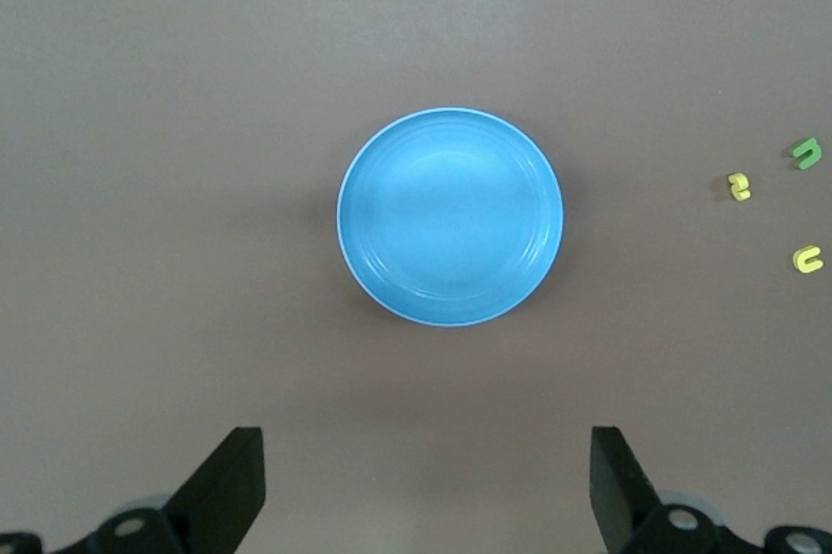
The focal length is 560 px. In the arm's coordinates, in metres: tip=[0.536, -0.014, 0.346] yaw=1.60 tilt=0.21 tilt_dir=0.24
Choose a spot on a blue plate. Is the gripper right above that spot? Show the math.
Blue plate: at (451, 211)
Where the gripper would land: (434, 187)
Error right in the picture ≈ 0.014 m
Error up in the picture ≈ -0.022 m
Picture right, in the arm's axes = (cos(yaw), sin(yaw)) = (cos(1.60), sin(1.60)) = (-0.029, 1.000)
Picture up, in the arm's axes = (-sin(yaw), cos(yaw)) = (-1.000, -0.029)
Move = error right × picture right + error up × picture up = 0.014 × (-0.029, 1.000) + (-0.022) × (-1.000, -0.029) = (0.022, 0.015) m
Goal = tip + move = (0.536, -0.014) + (0.022, 0.015) = (0.558, 0.001) m
Distance to move = √(0.022² + 0.015²) = 0.027 m
Lined up (within 0.02 m)? 0.027 ≥ 0.02, so no
